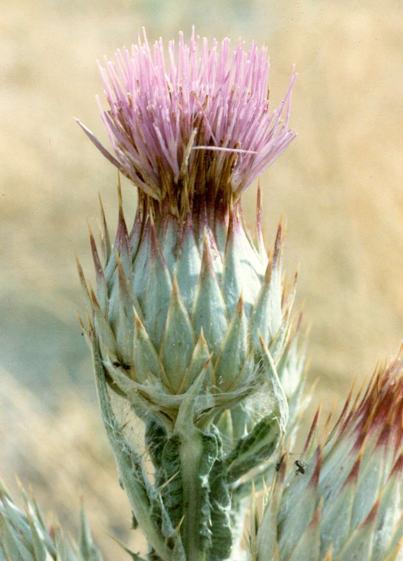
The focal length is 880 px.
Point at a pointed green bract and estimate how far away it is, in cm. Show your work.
Pixel: (209, 305)
Endpoints: (205, 235), (214, 358)
Size in pixels = √((214 - 205)² + (358 - 235)²) = 123 px
Real size ≈ 2.3 cm
Distance from the camera = focal length · real size / size in pixels = 880 · 2.3 / 123 = 16.5 cm
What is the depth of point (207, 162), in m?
0.174
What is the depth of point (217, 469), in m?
0.180
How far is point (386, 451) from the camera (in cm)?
16.0
